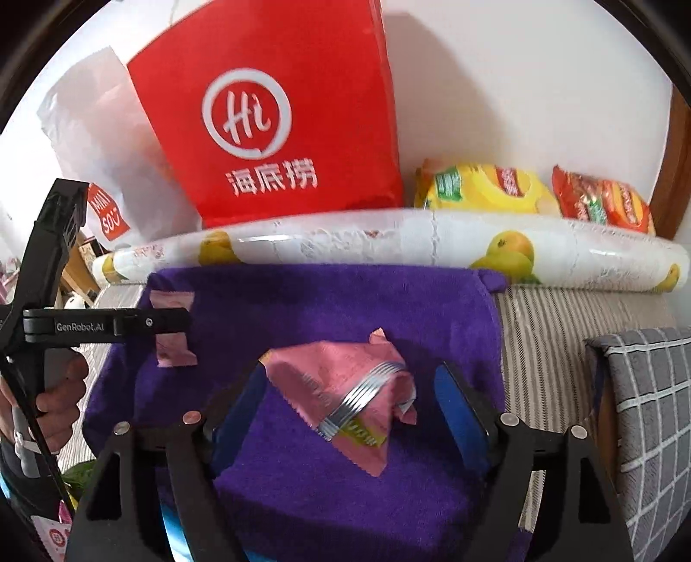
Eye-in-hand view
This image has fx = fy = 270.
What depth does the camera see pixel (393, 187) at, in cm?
21.7 cm

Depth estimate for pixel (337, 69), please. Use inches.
5.3 in

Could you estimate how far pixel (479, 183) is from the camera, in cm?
22.9 cm

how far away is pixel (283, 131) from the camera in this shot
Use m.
0.178 m

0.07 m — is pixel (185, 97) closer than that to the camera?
no

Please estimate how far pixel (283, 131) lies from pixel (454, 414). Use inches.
8.5 in

